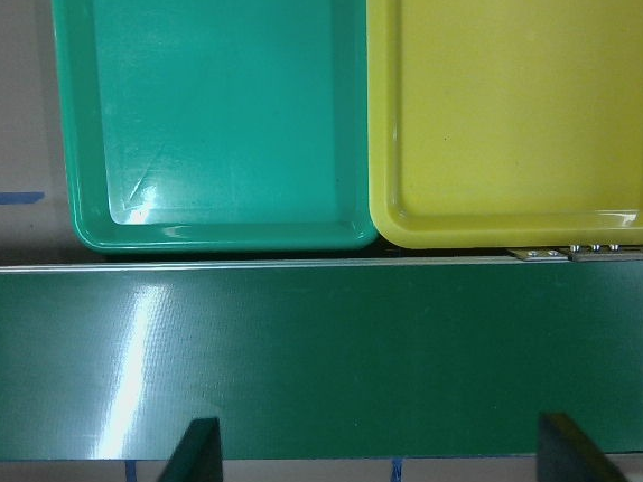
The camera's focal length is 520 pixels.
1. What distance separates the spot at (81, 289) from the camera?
38.7 centimeters
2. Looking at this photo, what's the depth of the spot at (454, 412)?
39.0 centimeters
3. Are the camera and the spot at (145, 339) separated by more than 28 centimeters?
Yes
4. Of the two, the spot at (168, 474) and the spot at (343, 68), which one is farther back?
The spot at (343, 68)
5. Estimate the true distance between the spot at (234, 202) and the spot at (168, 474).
33.8 centimeters
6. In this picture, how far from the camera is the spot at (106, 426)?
40.5 centimeters
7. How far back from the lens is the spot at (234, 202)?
44.1 centimeters
